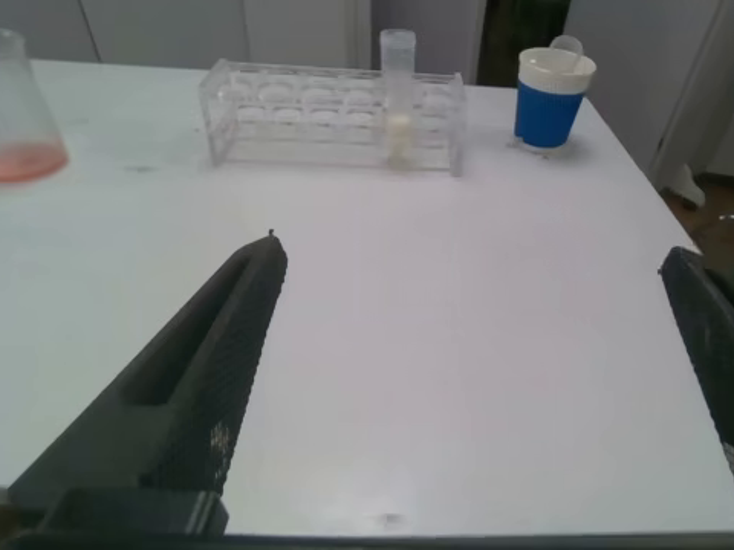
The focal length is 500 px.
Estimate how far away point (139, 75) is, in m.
0.61
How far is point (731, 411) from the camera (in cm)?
9.0
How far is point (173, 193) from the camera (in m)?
0.43
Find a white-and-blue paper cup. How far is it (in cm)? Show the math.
Position in the image: (555, 74)
Edge pixels: (550, 147), (559, 48)
Size in pixels = √((559 − 550)² + (147 − 48)²) = 99 px
Physical size ≈ 10.1 cm
Depth = focal length × physical size / size in pixels = 500 × 10.1 / 99 = 51.0 cm
